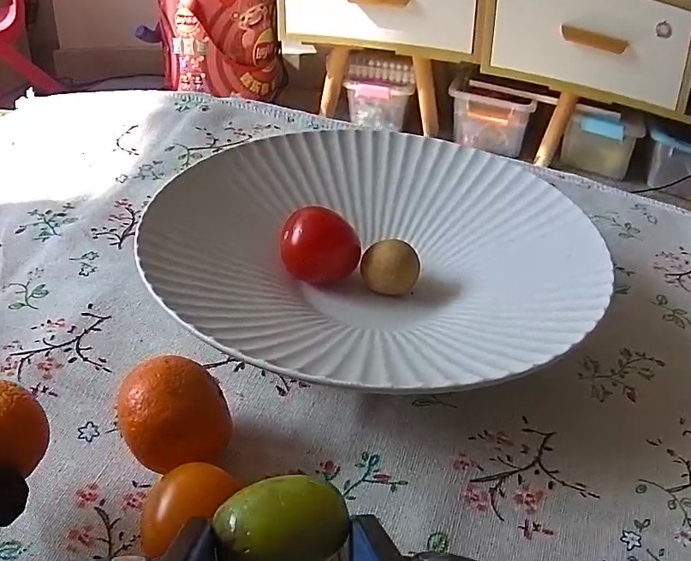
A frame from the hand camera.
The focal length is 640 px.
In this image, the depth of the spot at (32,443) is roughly 17 centimeters.
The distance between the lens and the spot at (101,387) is 24 centimeters.
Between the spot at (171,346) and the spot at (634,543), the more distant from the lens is the spot at (171,346).
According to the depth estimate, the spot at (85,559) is 18 centimeters from the camera.
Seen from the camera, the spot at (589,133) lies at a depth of 118 centimeters.
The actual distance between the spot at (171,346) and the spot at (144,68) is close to 151 centimeters.
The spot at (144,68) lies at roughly 157 centimeters from the camera.
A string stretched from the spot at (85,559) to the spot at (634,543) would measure 19 centimeters.
